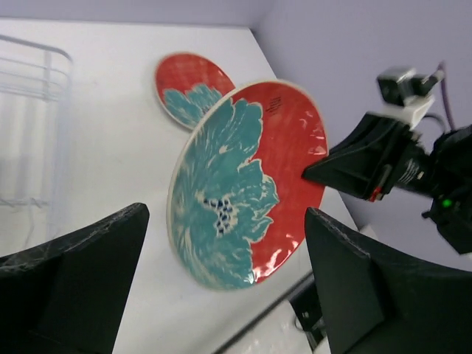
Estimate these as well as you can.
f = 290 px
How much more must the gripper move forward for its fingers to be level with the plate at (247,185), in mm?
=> Roughly 100mm.
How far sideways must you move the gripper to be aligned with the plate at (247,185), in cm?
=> 1.7cm right.
